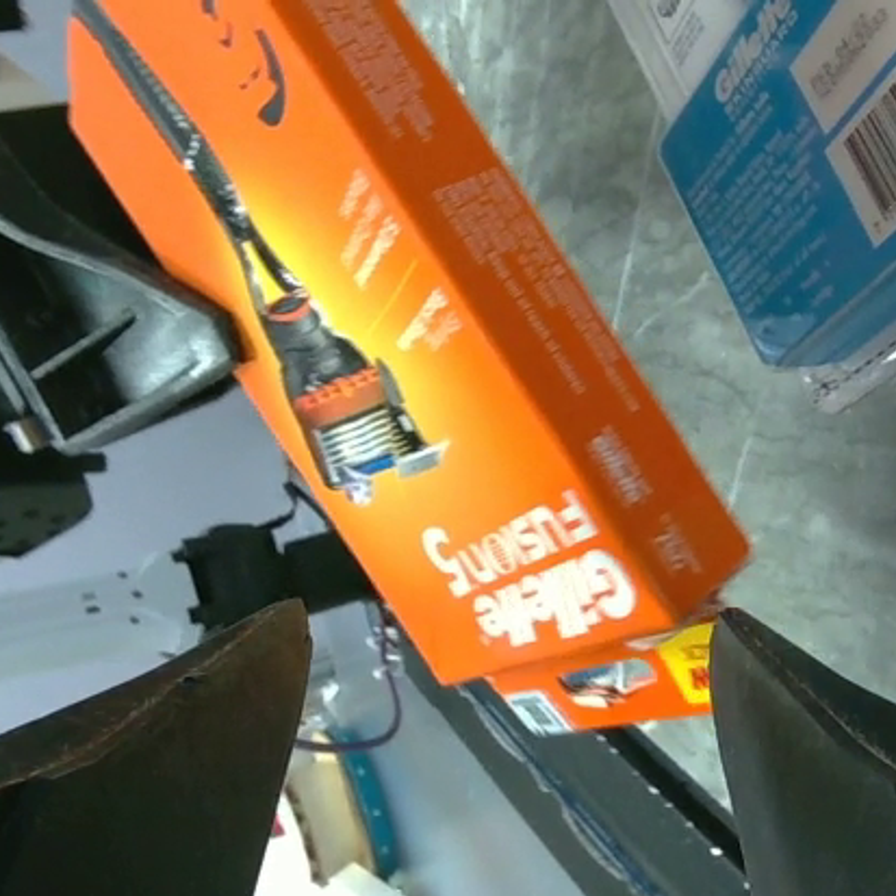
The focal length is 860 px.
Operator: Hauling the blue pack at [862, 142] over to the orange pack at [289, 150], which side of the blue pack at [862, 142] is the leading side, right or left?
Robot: left
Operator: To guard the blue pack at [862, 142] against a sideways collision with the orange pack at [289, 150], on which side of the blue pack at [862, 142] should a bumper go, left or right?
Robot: left
